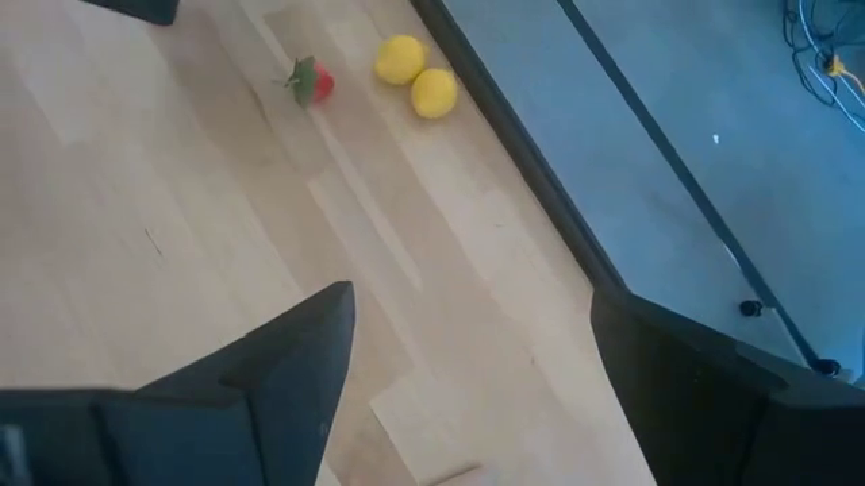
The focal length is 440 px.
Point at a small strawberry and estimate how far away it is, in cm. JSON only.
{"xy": [311, 83], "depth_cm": 37.7}
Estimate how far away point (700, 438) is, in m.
0.070
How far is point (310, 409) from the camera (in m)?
0.086
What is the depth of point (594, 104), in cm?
169.8
